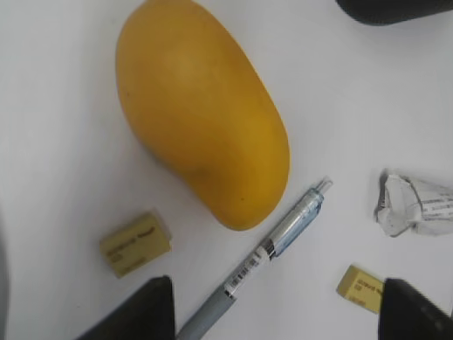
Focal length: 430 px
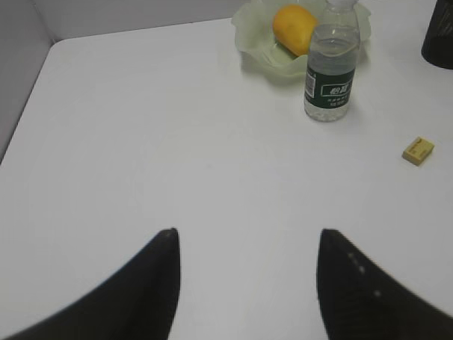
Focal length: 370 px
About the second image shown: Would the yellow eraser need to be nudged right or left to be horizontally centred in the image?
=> left
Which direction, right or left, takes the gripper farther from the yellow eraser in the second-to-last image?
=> right
